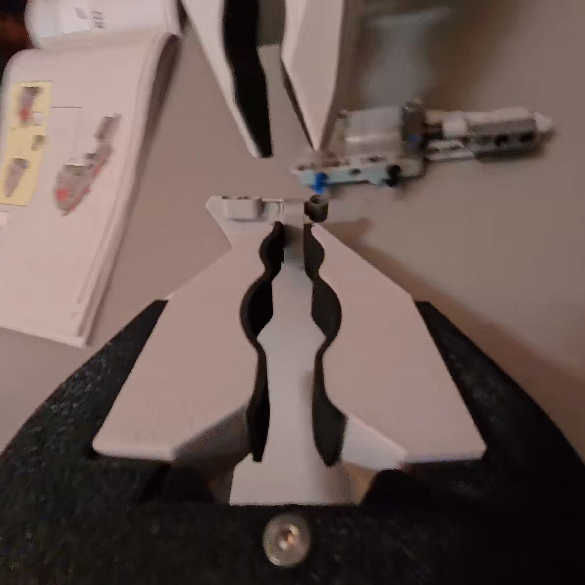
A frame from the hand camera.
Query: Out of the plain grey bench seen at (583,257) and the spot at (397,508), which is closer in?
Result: The spot at (397,508).
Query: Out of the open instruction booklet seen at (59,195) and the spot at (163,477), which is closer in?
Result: The spot at (163,477).
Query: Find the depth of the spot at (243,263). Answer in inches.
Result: 4.4in.
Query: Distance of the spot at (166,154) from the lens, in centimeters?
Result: 22.3cm.
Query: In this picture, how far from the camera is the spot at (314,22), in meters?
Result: 0.100m.
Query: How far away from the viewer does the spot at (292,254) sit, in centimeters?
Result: 15.3cm.
